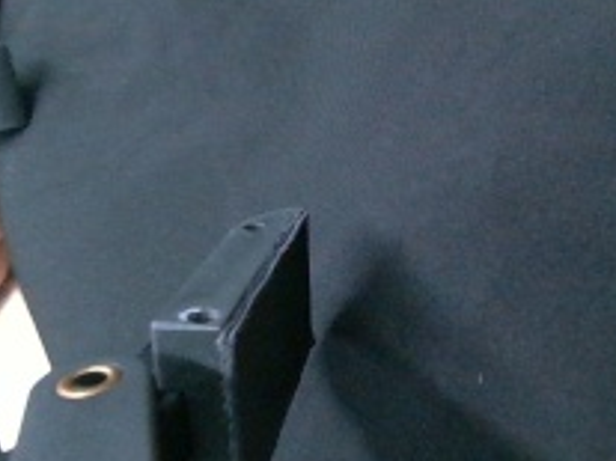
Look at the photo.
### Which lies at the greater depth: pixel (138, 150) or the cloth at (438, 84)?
Pixel (138, 150)

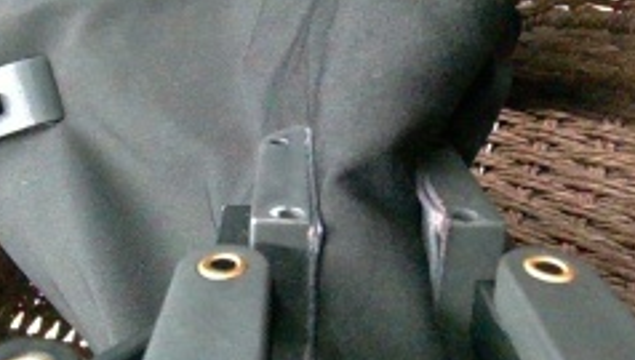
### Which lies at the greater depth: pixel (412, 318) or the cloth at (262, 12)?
The cloth at (262, 12)

